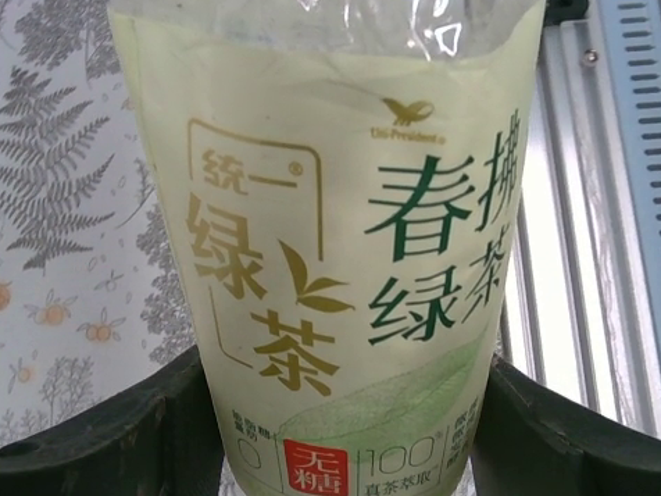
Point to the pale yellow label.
(x=332, y=266)
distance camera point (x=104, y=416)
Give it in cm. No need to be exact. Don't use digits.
nine centimetres
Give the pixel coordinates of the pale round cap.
not in frame
